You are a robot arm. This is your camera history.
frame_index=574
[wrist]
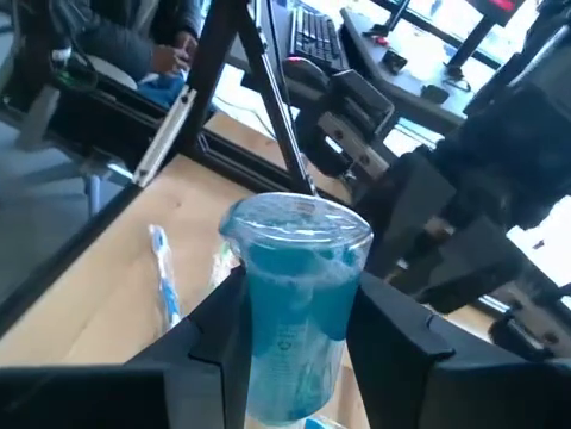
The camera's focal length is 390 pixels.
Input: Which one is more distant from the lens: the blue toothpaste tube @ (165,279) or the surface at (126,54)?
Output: the surface at (126,54)
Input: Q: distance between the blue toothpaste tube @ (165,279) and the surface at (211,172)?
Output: about 21.9cm
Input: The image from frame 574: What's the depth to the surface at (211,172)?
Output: about 57.9cm
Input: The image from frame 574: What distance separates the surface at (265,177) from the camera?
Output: about 60.5cm
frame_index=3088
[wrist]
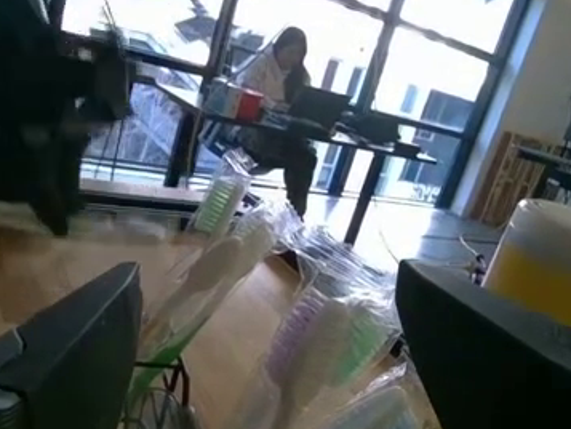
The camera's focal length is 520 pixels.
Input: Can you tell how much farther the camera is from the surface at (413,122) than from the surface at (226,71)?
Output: about 97.2cm
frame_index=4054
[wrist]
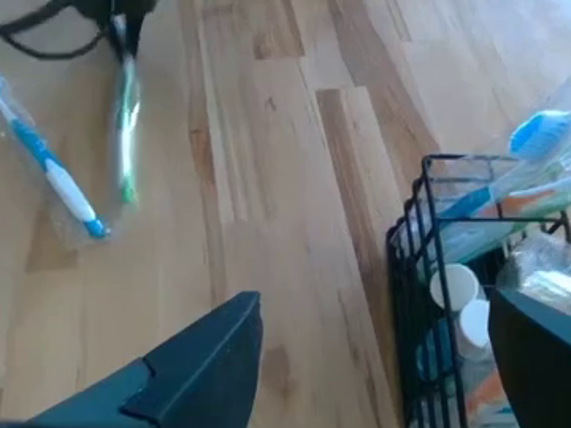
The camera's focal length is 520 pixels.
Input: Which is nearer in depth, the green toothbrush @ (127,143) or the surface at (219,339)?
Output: the surface at (219,339)
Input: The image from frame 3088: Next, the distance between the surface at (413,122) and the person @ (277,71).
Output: about 200.7cm
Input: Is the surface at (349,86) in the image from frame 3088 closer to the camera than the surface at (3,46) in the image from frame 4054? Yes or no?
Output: no
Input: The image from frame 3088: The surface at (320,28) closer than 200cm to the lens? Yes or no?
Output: no
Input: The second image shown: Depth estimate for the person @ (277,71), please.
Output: about 302.3cm
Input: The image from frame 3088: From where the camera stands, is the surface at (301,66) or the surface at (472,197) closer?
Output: the surface at (301,66)
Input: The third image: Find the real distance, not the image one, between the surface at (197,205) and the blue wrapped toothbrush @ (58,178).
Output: about 9.6cm
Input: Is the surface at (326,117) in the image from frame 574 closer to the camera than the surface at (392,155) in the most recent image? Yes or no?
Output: yes
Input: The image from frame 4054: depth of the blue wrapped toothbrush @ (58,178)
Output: about 36.5cm
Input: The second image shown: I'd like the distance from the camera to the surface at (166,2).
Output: about 332.4cm
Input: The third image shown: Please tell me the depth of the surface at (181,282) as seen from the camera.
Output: about 33.5cm
